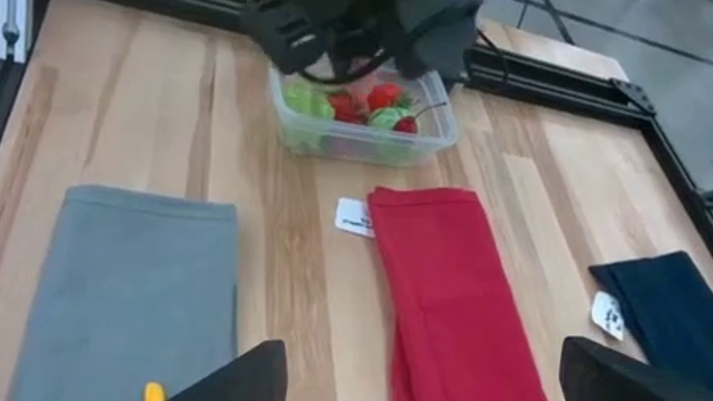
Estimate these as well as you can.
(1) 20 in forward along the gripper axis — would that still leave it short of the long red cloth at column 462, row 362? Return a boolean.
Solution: False
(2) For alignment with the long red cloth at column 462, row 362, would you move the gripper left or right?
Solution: Right
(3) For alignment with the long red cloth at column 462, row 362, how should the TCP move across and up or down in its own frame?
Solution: 2.1 in right; 5.8 in down
